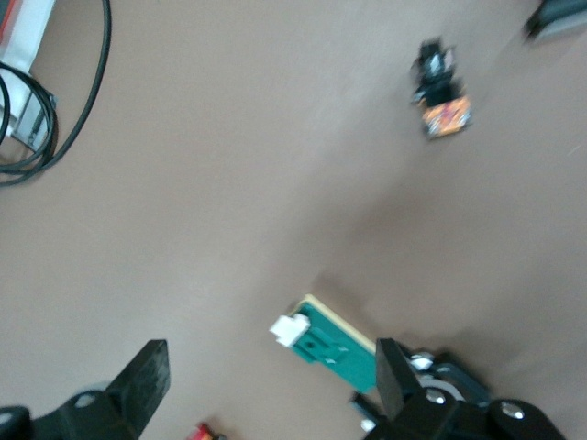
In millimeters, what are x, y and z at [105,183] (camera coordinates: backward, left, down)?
(-420, 227, -45)

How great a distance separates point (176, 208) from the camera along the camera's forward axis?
16.05 inches

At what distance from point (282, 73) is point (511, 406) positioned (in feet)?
1.053

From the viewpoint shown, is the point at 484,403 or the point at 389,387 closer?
the point at 389,387

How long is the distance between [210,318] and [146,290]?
0.091 metres

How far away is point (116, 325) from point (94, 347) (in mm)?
61

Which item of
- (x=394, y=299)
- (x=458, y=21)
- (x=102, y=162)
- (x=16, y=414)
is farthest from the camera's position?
(x=102, y=162)

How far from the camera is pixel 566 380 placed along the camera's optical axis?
14.51 inches

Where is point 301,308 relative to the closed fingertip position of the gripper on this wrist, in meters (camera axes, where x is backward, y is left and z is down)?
(-0.219, -0.017, 0.034)

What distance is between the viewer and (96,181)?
0.422m

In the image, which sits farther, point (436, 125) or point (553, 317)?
point (553, 317)

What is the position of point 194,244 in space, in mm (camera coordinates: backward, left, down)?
(-415, 118, 27)

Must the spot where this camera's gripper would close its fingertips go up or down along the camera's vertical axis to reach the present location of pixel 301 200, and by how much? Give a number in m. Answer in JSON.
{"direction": "up", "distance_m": 0.082}

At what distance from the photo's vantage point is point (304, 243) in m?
0.385

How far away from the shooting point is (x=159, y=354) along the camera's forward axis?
141mm

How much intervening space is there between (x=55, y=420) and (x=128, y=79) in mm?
365

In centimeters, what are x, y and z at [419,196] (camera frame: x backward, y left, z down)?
(-34.7, -12.1, -2.4)

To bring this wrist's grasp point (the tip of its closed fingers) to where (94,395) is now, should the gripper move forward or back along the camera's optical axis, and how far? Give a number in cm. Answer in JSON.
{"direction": "back", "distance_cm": 5.5}

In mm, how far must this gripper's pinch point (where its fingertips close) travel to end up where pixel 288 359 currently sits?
290

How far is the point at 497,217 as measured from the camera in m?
0.337

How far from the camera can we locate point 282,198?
1.236 feet

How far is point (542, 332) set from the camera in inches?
14.15

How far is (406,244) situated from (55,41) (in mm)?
435

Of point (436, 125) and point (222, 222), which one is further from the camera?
point (222, 222)

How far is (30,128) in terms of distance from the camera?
1.376ft

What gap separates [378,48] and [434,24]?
0.049 meters

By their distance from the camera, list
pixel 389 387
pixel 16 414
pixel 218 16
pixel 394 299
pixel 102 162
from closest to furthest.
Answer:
pixel 16 414 → pixel 389 387 → pixel 218 16 → pixel 394 299 → pixel 102 162
